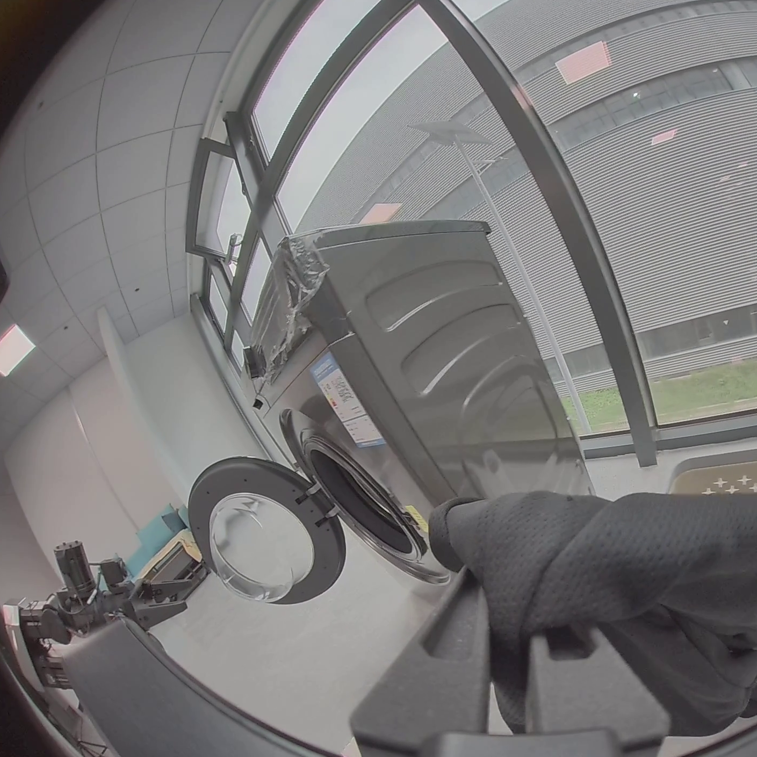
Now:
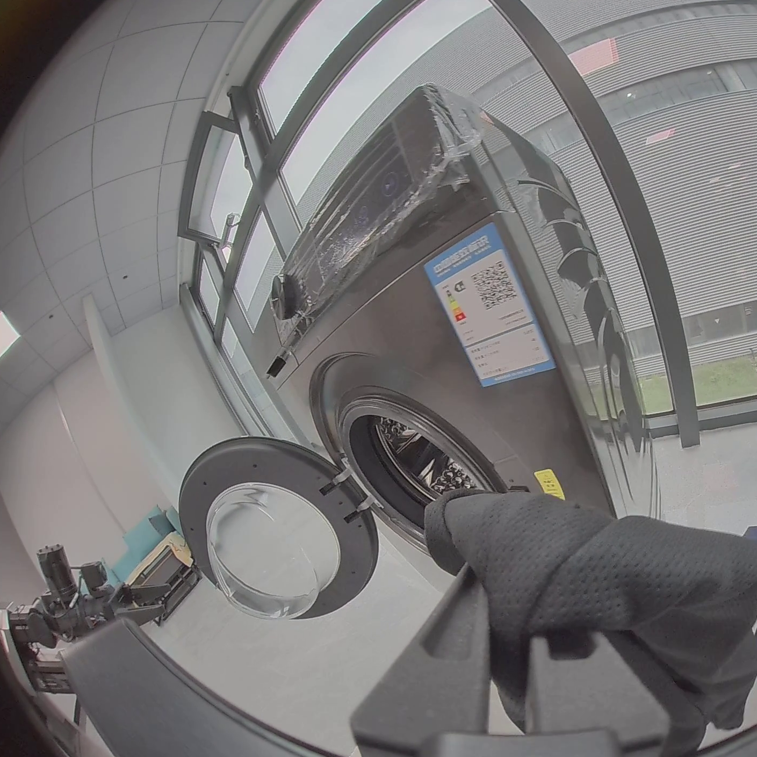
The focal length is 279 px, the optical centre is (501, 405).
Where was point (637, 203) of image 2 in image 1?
[579, 233]
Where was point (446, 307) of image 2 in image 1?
[327, 396]
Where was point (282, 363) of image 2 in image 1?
[261, 403]
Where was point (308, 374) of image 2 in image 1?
[277, 415]
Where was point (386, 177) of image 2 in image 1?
[277, 310]
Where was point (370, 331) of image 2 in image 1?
[300, 400]
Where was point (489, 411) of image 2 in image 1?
[368, 462]
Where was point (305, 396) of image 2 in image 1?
[279, 428]
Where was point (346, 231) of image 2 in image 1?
[270, 337]
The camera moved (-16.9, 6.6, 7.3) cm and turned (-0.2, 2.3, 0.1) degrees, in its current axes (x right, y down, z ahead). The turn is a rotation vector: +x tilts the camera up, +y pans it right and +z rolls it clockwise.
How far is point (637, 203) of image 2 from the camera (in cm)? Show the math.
In image 1: (579, 233)
Lens distortion: too large to triangulate
Estimated depth ≈ 56.1 cm
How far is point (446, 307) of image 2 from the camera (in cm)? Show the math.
In image 1: (327, 396)
Lens distortion: too large to triangulate
Estimated depth ≈ 20.9 cm
